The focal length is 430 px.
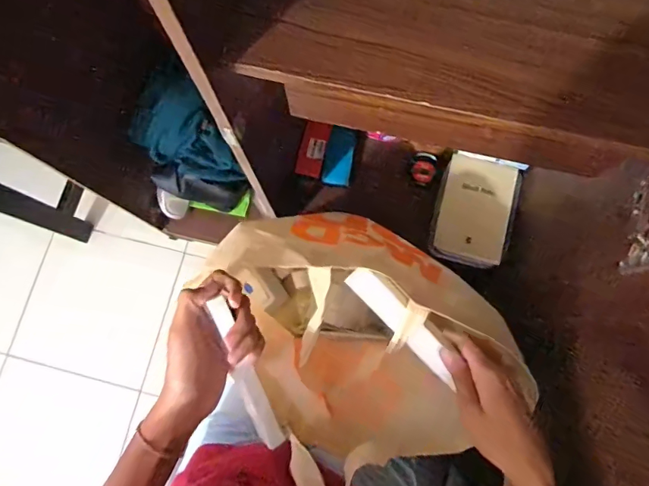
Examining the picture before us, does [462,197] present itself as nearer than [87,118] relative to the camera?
Yes

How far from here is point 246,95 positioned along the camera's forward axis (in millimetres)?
699

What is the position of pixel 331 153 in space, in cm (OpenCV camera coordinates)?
(1.3, -15.9, 76.9)

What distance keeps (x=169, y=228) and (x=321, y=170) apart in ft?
1.906

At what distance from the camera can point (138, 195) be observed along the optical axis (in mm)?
1063

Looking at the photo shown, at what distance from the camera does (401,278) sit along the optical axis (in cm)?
47.2

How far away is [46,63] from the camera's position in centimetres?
79.3

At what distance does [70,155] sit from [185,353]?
743mm

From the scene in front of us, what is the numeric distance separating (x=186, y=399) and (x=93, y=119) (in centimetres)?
76.3

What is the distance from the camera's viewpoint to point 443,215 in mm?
691

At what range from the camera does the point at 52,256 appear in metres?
1.242

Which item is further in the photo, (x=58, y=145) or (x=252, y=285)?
(x=58, y=145)

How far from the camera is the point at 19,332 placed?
4.103 ft

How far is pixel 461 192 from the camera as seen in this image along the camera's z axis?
0.696 m

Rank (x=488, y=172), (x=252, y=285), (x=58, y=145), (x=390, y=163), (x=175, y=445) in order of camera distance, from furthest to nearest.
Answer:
(x=58, y=145), (x=390, y=163), (x=488, y=172), (x=252, y=285), (x=175, y=445)

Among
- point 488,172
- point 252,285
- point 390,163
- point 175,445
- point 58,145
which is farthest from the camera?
point 58,145

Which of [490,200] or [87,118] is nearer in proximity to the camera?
[490,200]

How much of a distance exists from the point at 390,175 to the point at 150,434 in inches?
21.96

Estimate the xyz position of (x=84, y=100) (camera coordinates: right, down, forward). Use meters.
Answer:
(-0.488, -0.291, 0.884)

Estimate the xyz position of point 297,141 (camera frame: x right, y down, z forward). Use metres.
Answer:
(-0.047, -0.177, 0.755)

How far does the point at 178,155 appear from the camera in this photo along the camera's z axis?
0.915 m

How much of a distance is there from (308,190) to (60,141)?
0.542m

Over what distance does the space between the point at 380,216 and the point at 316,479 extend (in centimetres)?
47.8
